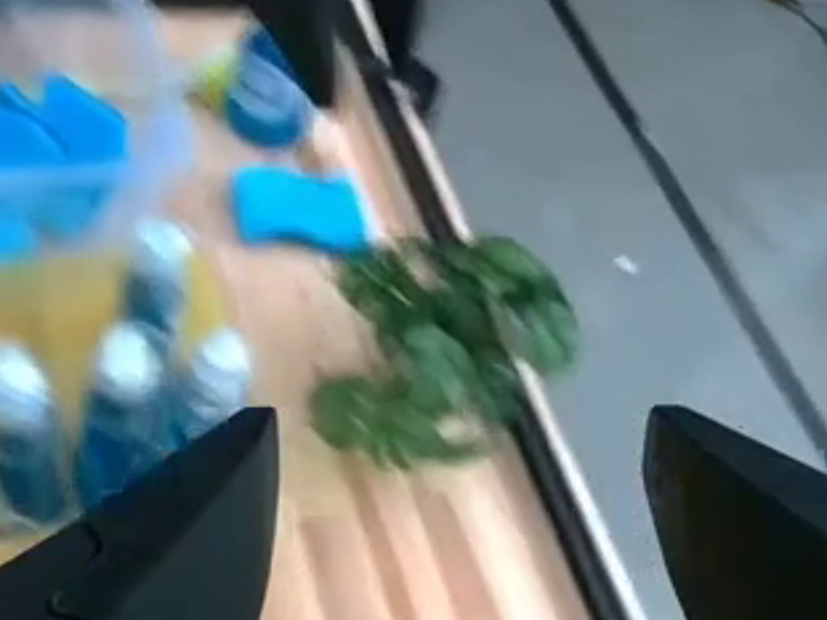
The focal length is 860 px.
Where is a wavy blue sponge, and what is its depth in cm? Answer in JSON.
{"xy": [299, 208], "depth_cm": 71.1}
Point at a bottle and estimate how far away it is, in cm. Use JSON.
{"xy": [126, 368], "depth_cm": 42.3}
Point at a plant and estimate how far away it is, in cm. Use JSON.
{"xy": [464, 304], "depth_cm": 59.3}
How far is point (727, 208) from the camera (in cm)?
232.1
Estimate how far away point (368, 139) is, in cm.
80.7
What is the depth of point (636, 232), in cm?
215.3
